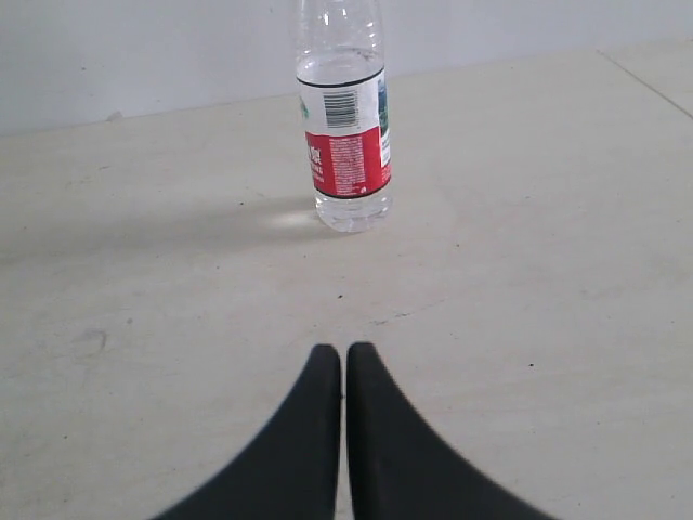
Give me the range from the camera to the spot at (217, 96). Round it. 0.67 meters
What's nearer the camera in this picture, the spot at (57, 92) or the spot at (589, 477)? the spot at (589, 477)
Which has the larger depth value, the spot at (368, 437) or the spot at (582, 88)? the spot at (582, 88)
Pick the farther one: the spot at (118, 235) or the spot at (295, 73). the spot at (295, 73)
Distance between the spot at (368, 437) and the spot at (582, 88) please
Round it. 0.61 meters
